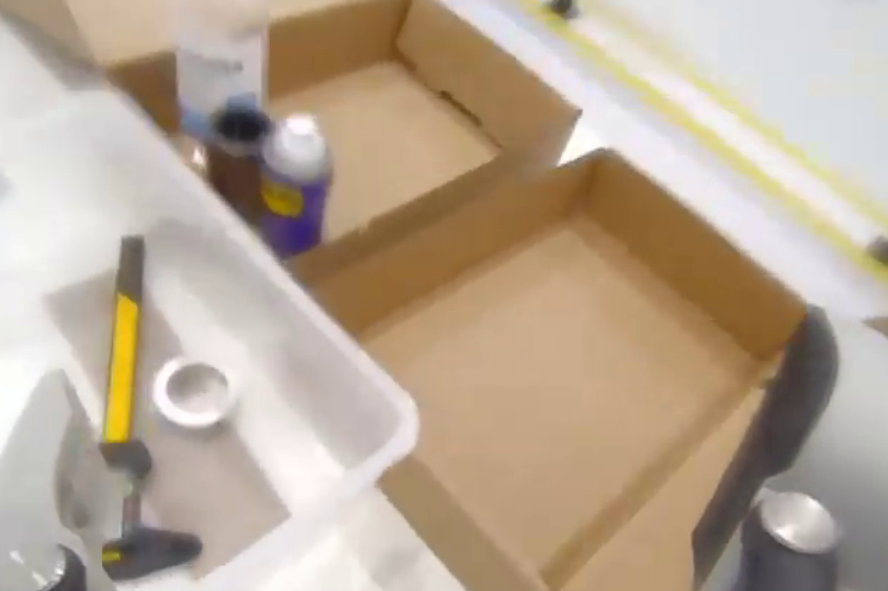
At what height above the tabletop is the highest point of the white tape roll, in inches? 0.8 inches
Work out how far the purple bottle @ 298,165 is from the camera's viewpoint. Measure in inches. 16.1 inches
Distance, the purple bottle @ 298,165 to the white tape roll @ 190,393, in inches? 6.0 inches
